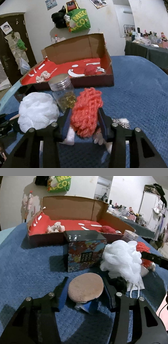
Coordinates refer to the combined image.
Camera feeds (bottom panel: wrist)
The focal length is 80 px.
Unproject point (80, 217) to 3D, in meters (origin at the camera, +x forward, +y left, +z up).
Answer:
(0.402, 0.022, 0.237)

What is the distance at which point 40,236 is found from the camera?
16.1 centimetres

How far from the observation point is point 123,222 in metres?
0.286

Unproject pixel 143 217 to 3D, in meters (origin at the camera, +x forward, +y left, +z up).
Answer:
(1.329, -1.447, 1.038)

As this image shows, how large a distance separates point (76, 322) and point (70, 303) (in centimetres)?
3.0

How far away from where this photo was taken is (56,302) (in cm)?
6.8

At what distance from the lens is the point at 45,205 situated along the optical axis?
0.960ft

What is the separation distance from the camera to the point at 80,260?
13.5 cm

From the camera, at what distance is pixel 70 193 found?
90.4 cm

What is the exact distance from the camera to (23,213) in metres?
0.813

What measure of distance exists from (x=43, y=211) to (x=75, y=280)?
0.387 m

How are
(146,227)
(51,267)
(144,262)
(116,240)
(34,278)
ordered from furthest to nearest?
(146,227) > (116,240) > (144,262) > (51,267) > (34,278)

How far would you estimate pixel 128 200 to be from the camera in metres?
1.171

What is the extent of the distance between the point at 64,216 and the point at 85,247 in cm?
34.7

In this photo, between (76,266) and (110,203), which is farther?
(110,203)

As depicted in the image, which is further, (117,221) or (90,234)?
(117,221)

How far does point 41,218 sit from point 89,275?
31.1cm
